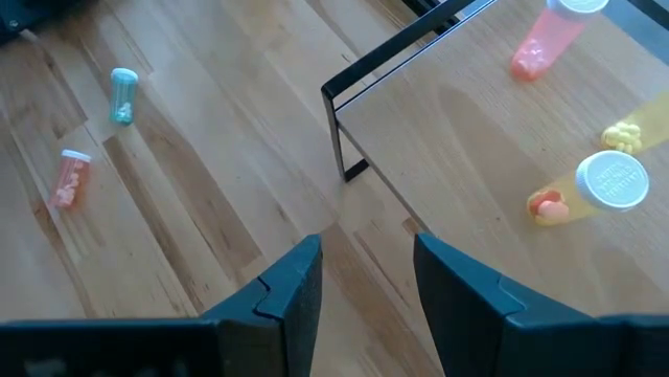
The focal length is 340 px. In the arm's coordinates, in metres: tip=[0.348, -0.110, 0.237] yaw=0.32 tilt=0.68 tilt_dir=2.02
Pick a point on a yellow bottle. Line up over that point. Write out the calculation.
Yellow bottle: pixel (607, 184)
Spot straight below the gripper: (376, 282)
Gap right in the picture ≈ 0.102 m
Gap up in the picture ≈ 0.031 m
Picture right, in the arm's axes = (cos(yaw), sin(yaw)) = (cos(0.32), sin(0.32)) = (0.949, 0.315)
Picture up, in the arm's axes = (-sin(yaw), cos(yaw)) = (-0.315, 0.949)
Move = gap right × picture right + gap up × picture up = 0.102 × (0.949, 0.315) + 0.031 × (-0.315, 0.949) = (0.087, 0.062) m
Goal = tip + move = (0.348, -0.110) + (0.087, 0.062) = (0.435, -0.048) m
Distance to move = √(0.087² + 0.062²) = 0.107 m
Lined up before moving (within 0.02 m)? 0.107 ≥ 0.02, so no
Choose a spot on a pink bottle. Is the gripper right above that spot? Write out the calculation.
Pink bottle: pixel (558, 26)
Spot straight below the gripper: (376, 282)
Gap right in the picture ≈ 0.104 m
Gap up in the picture ≈ 0.127 m
Picture right, in the arm's axes = (cos(yaw), sin(yaw)) = (cos(0.32), sin(0.32)) = (0.949, 0.315)
Picture up, in the arm's axes = (-sin(yaw), cos(yaw)) = (-0.315, 0.949)
Move = gap right × picture right + gap up × picture up = 0.104 × (0.949, 0.315) + 0.127 × (-0.315, 0.949) = (0.059, 0.153) m
Goal = tip + move = (0.348, -0.110) + (0.059, 0.153) = (0.407, 0.043) m
Distance to move = √(0.059² + 0.153²) = 0.164 m
Lined up (within 0.02 m)? 0.164 ≥ 0.02, so no
